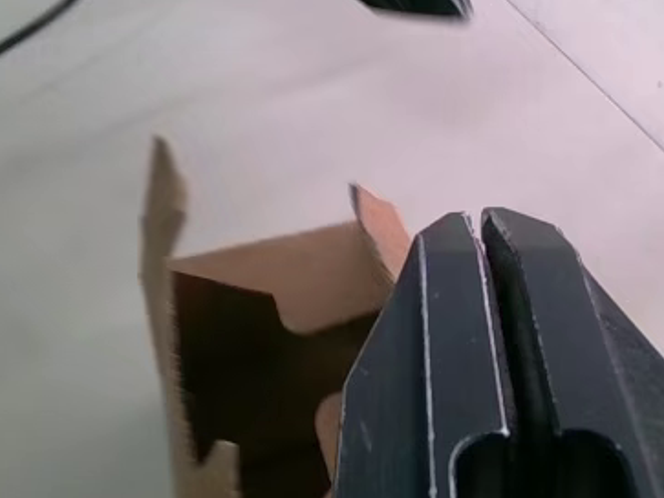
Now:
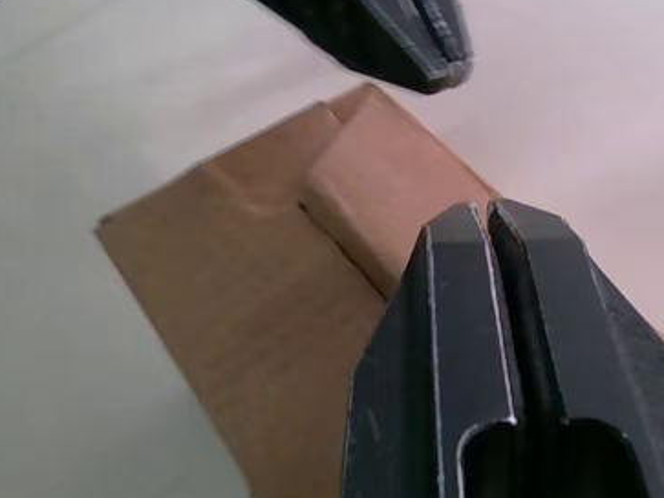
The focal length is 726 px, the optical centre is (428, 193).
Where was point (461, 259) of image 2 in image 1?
on the gripper
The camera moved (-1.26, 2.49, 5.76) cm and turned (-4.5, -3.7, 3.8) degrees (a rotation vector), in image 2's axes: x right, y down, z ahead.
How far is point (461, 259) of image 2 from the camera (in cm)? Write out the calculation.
Match in image 1: it moves with the camera, so can't triangulate
Estimated depth ~ 7.7 cm
